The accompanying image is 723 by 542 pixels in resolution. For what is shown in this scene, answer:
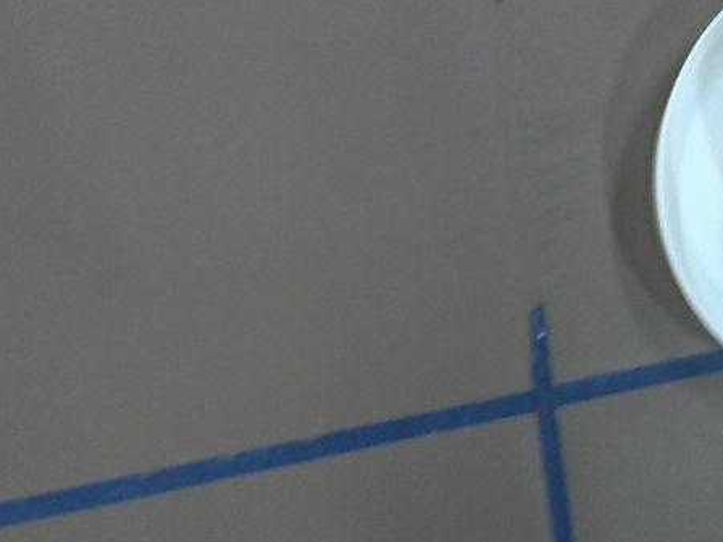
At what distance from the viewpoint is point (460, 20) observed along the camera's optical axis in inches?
11.92

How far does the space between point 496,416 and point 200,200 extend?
5.97 inches

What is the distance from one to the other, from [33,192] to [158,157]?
48 millimetres

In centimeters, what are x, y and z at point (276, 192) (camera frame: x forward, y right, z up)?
(30.2, -3.4, 3.1)

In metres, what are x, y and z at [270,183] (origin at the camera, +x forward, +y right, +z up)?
(0.301, -0.036, 0.035)

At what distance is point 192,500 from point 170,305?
7.8cm

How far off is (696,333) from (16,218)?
0.940 feet

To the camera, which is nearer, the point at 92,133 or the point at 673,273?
the point at 92,133

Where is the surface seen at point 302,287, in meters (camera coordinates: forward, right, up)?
(0.305, -0.024, -0.007)

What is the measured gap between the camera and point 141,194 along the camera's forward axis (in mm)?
297

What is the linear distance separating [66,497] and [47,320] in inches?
2.76

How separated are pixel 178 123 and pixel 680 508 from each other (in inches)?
10.79

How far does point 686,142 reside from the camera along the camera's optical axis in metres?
0.31

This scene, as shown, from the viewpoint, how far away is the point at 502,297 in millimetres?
316

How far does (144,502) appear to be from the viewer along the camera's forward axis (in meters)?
0.30

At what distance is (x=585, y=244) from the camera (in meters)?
0.32

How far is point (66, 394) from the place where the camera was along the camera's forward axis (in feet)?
0.97

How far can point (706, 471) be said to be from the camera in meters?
0.33

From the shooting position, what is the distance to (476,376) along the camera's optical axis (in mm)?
317

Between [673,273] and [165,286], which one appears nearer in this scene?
[165,286]
